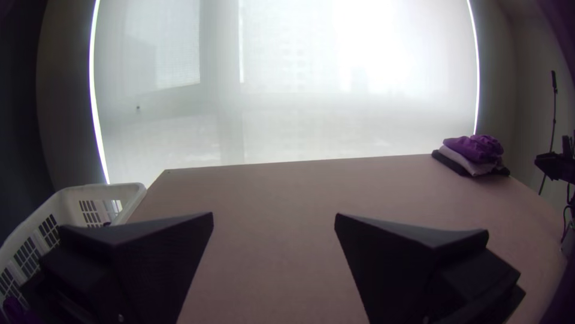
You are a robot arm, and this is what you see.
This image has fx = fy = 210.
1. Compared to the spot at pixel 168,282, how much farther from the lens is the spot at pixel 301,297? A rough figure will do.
11 centimeters
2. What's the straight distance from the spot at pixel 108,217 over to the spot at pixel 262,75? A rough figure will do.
63 centimeters
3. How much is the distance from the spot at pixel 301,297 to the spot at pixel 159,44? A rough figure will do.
75 centimeters
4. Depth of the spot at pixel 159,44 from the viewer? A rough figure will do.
52 centimeters
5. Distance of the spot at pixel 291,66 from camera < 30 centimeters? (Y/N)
N
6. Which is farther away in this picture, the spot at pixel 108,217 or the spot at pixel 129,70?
The spot at pixel 129,70
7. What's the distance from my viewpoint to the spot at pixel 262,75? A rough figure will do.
60 centimeters
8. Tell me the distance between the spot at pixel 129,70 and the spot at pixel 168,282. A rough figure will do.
76 centimeters
